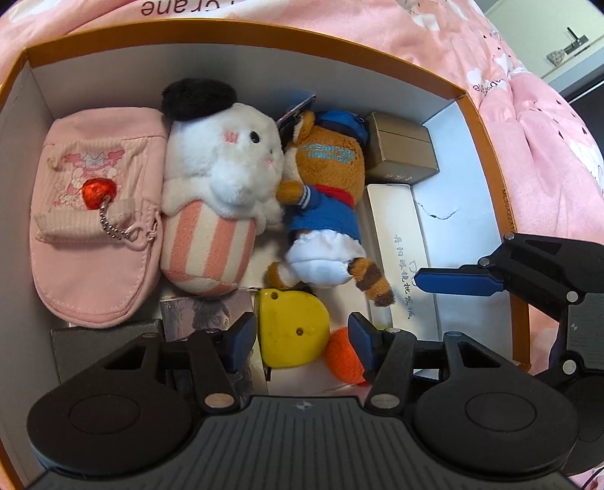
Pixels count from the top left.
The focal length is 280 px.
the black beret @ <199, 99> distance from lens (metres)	0.120
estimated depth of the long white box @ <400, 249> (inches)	8.5
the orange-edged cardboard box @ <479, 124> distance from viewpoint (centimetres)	16.4
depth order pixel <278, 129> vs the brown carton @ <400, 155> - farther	brown carton @ <400, 155>
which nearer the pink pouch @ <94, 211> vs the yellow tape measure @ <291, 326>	pink pouch
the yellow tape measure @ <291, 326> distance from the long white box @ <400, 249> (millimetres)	106
